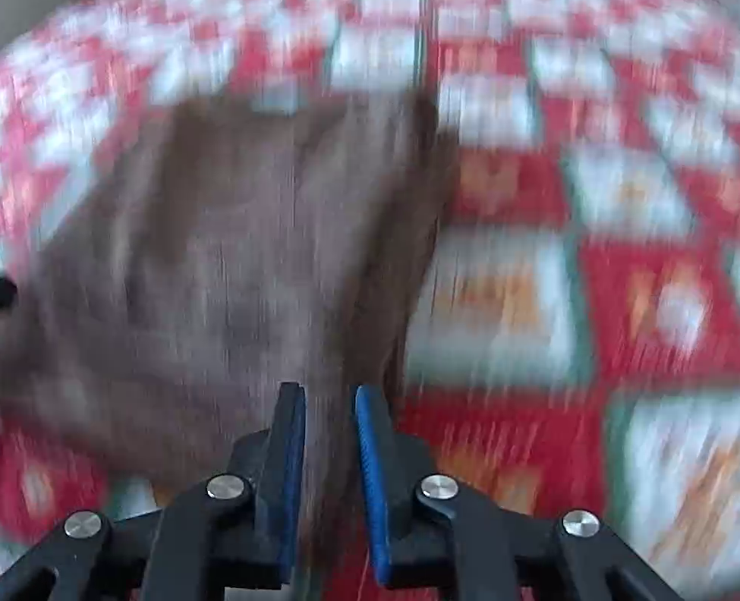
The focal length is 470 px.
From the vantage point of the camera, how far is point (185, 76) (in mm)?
407

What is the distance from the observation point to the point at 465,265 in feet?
0.720

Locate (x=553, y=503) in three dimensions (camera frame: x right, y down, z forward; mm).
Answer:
(68, 73, 148)

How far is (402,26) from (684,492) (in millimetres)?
482

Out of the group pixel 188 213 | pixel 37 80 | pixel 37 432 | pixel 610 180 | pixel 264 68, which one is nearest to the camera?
pixel 37 432

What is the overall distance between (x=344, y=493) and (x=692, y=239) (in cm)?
23.6

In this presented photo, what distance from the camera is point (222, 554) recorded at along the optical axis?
2.55 inches

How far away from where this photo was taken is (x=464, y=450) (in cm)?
16.4

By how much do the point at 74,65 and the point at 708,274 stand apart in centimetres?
73.0

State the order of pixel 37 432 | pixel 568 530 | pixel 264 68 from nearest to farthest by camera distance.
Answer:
pixel 568 530
pixel 37 432
pixel 264 68

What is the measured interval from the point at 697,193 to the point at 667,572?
243mm

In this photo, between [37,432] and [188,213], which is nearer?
[37,432]

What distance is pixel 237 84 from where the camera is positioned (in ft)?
1.242

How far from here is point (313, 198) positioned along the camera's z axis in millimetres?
230

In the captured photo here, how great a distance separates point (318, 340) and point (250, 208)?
0.092 meters

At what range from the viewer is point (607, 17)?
0.468m

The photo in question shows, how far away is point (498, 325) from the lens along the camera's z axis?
19.6cm

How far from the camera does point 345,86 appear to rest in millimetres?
357

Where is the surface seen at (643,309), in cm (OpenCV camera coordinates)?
(13.2, 0.6, 19.6)

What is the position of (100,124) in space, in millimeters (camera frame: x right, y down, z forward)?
(-255, -167, 367)

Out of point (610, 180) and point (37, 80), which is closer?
point (610, 180)

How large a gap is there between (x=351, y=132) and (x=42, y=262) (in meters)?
0.198
